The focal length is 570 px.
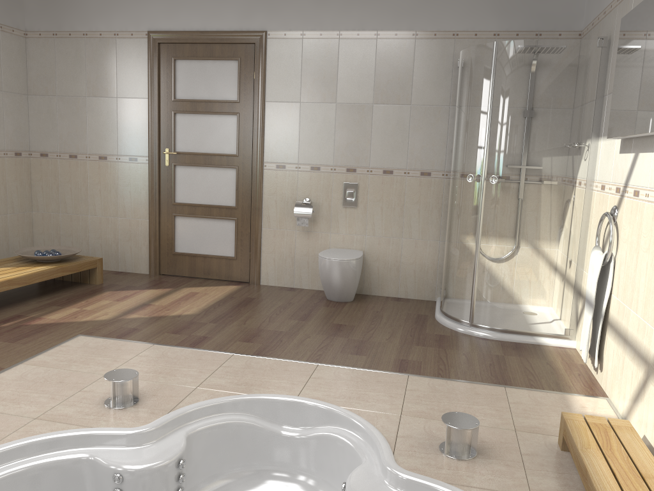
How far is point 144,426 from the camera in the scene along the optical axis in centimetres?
233

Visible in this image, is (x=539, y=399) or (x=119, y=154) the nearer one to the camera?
(x=539, y=399)

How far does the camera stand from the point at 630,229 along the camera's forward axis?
274 centimetres

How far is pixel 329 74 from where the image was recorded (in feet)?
15.1

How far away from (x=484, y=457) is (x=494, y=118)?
218 centimetres

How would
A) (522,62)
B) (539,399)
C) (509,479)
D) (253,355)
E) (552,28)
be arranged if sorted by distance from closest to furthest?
(509,479), (539,399), (253,355), (522,62), (552,28)

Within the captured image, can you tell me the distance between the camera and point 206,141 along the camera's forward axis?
493 cm

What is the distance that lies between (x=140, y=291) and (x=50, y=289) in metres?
0.70

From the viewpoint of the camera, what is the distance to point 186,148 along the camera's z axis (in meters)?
4.98

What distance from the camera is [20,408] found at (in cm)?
248

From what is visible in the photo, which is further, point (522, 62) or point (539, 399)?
point (522, 62)

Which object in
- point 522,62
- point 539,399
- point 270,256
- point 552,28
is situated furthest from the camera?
point 270,256

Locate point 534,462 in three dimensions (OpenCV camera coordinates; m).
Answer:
(0.81, 0.85, 2.22)

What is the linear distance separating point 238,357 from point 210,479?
30.5 inches

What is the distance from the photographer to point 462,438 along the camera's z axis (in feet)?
7.29

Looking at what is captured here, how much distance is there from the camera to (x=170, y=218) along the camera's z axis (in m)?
5.09

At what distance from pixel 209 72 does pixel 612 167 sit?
3.27 metres

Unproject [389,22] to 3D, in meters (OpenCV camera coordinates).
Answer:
(0.49, -1.75, 4.44)

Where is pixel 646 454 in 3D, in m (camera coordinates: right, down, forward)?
(1.15, 0.75, 2.04)

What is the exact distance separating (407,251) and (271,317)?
1327mm

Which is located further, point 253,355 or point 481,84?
point 481,84

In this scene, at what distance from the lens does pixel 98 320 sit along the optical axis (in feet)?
12.4

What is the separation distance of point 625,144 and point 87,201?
14.5 ft
